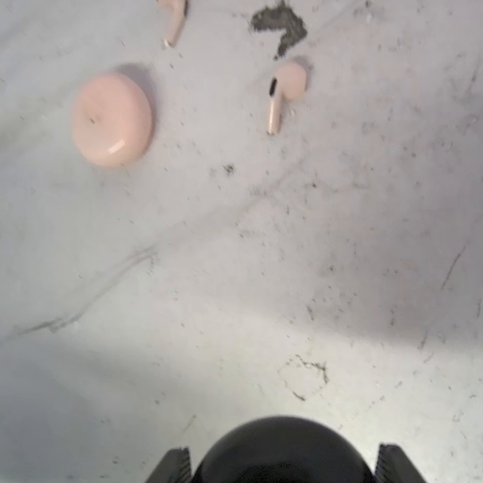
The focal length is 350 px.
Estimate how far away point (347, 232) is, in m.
0.170
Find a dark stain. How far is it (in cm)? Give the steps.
Position in the image: (274, 19)
Edges: (263, 7), (293, 45)
Span in pixels = sqrt((293 - 263)**2 + (45 - 7)**2) = 48 px
Actual span ~ 2.6 cm
Depth = focal length * actual span / span in pixels = 350 * 2.6 / 48 = 19.0 cm
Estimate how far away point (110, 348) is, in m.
0.213
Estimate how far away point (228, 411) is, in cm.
18.9
